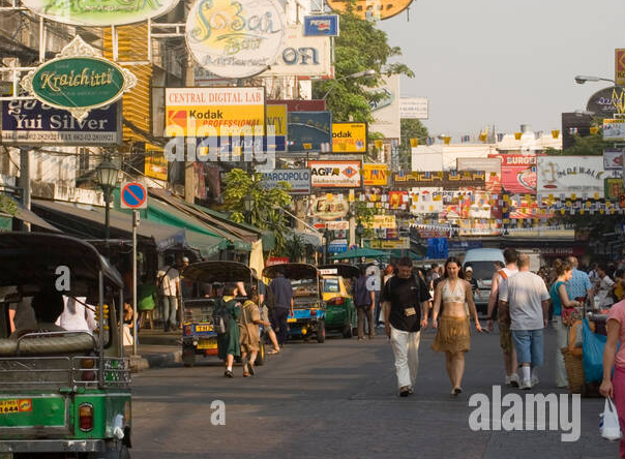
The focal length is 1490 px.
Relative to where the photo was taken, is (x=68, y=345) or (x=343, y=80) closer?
(x=68, y=345)

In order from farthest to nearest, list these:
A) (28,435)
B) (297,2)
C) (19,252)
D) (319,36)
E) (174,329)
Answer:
(297,2), (319,36), (174,329), (19,252), (28,435)

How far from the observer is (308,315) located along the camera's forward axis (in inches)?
1494

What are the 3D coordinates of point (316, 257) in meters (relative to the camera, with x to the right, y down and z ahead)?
(0.15, 1.25, 65.38)

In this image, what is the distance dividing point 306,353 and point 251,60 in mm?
6787

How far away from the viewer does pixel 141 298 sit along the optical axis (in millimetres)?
40314

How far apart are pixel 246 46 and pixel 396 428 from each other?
15780 millimetres

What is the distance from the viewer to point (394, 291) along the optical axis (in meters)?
20.3

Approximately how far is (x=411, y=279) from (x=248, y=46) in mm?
11401

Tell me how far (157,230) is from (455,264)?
46.7 ft

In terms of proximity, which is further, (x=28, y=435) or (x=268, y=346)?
(x=268, y=346)

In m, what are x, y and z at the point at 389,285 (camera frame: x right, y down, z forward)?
(1.05, 0.77, 20.41)

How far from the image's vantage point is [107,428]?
9.93m

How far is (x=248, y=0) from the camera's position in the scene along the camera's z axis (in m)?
31.0

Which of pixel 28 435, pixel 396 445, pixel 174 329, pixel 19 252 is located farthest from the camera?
pixel 174 329

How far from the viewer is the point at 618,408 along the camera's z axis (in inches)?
442

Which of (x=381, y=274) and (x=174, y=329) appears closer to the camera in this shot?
(x=174, y=329)

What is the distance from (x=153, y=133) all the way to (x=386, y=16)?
16.4 meters

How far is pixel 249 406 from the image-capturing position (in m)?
19.2

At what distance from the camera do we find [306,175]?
45.0 m

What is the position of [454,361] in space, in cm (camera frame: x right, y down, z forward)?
(194, 180, 2052)

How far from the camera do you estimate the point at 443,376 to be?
2461 cm

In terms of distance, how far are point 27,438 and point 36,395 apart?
293mm
